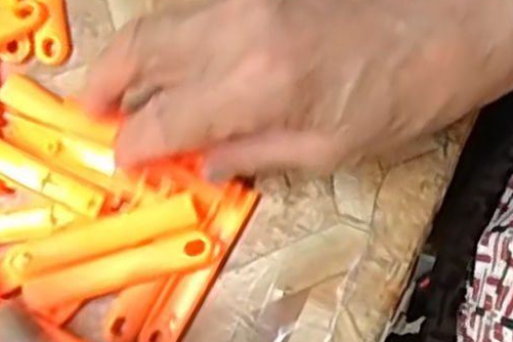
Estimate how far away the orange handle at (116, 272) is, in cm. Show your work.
Endpoints: (21, 301), (213, 244)
True size ~ 8.0 cm
Size in pixels = sqrt((213 - 21)**2 + (301 - 244)**2) = 200 px
Focal length ~ 760 px
Distance from the camera = focal length * true size / size in pixels = 760 * 8.0 / 200 = 30.4 cm
